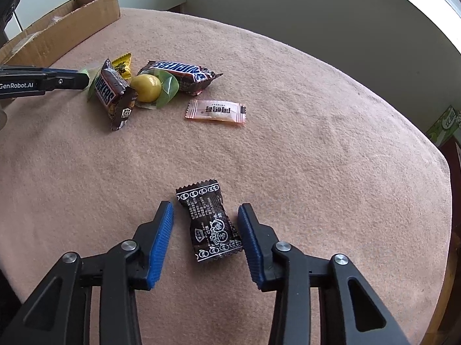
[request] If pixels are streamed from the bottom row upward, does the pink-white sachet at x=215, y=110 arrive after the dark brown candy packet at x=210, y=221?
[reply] yes
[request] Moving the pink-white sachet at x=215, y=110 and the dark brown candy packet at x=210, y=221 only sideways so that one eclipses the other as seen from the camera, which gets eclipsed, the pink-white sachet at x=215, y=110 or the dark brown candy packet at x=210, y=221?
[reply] the pink-white sachet
